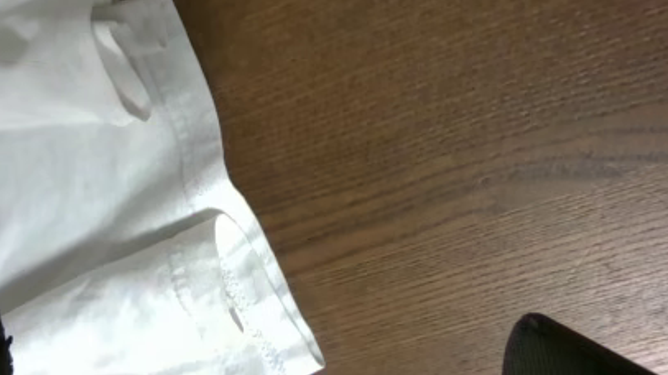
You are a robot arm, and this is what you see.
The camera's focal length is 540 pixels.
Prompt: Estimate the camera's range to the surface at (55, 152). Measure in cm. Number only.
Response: 21.6

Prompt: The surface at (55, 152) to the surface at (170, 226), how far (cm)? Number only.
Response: 6.0

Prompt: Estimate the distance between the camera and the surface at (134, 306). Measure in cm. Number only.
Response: 22.4

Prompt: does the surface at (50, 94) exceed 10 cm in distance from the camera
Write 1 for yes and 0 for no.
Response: 1

